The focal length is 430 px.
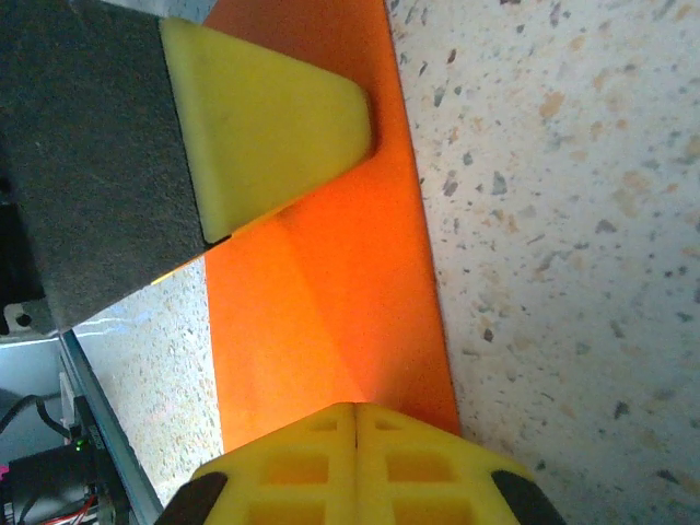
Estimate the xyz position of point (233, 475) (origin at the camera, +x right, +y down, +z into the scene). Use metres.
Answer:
(-0.018, 0.031, 0.063)

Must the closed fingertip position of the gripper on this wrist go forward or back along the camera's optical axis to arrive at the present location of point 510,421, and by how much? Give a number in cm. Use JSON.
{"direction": "back", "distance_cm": 2.1}

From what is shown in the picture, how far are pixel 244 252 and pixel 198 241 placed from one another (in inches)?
2.76

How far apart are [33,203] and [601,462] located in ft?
0.316

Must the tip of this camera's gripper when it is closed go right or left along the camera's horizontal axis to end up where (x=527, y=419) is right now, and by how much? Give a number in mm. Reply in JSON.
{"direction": "right", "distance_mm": 27}

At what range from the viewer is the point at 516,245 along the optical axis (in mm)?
69

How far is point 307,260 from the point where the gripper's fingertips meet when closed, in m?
0.043

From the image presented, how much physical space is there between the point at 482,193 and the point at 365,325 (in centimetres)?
3.9

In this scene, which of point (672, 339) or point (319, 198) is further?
point (319, 198)

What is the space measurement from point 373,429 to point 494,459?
21 mm

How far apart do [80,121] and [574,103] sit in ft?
0.243

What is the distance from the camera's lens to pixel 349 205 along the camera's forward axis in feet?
0.320

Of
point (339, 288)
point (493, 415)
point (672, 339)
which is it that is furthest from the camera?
point (339, 288)

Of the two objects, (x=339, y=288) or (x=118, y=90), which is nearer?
(x=118, y=90)

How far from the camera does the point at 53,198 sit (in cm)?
6.9

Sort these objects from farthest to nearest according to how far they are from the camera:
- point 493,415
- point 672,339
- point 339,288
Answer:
point 339,288 → point 493,415 → point 672,339

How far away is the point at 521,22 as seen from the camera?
6.6 cm

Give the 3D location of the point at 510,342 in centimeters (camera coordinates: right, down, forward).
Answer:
(2.6, 1.3, 7.1)

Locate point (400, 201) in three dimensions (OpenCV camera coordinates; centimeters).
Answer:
(1.0, -1.3, 8.6)

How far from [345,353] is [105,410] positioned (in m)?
0.385

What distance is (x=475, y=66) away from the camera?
0.072m

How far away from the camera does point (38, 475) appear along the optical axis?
1.179 feet

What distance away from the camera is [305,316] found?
0.376 feet

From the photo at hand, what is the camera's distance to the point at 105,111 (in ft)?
0.214

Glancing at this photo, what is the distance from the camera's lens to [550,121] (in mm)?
63

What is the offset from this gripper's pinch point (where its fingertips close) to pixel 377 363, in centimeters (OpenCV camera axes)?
(0.4, -1.3, 0.1)

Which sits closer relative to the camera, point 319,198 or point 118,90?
point 118,90
